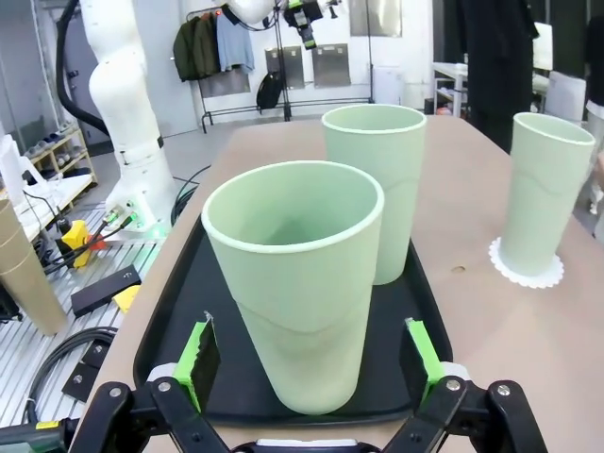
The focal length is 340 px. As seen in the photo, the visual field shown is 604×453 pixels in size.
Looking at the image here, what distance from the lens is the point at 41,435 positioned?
28.2 cm

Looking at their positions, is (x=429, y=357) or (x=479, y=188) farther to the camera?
(x=479, y=188)

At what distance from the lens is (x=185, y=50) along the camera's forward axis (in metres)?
3.263

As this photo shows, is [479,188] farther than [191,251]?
Yes

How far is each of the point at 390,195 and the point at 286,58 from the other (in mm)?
3837

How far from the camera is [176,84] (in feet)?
12.124

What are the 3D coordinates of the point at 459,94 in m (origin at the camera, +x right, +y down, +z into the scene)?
(1.309, -1.183, 2.503)

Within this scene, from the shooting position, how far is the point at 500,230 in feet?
1.258

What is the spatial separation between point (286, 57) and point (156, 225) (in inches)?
136.21

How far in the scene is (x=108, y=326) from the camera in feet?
1.642

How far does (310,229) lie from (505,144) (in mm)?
2246

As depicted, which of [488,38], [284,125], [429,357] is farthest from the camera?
[488,38]

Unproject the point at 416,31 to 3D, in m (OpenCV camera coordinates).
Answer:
(1.319, -2.378, 3.339)

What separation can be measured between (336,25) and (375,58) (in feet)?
1.976

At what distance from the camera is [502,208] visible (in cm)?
42.5

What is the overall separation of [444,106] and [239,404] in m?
3.416

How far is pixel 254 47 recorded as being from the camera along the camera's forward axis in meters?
3.470

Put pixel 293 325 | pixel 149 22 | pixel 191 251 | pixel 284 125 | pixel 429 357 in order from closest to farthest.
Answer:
1. pixel 429 357
2. pixel 293 325
3. pixel 191 251
4. pixel 284 125
5. pixel 149 22

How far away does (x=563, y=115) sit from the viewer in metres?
2.100

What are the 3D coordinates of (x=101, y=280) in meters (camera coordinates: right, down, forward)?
(-0.392, 0.088, 0.578)

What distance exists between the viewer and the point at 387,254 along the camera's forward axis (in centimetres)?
30.2

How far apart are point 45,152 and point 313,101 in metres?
2.945

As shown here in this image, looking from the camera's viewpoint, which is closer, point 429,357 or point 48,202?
point 429,357
